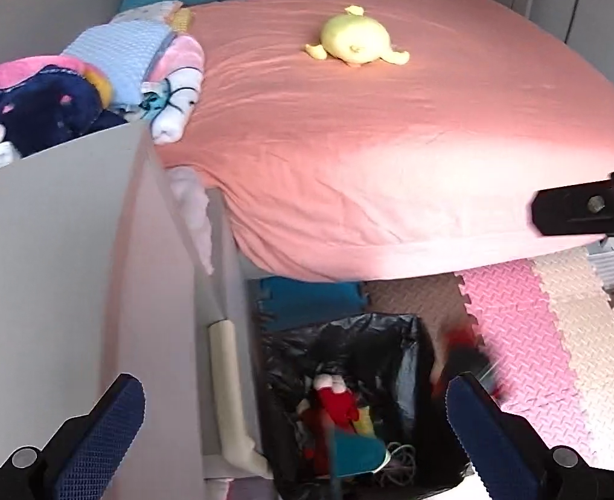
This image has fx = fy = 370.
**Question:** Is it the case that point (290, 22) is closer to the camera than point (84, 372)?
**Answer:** no

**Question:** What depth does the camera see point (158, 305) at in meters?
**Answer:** 0.241

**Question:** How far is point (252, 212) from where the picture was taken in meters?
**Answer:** 0.726

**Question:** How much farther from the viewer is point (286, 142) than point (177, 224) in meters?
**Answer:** 0.344

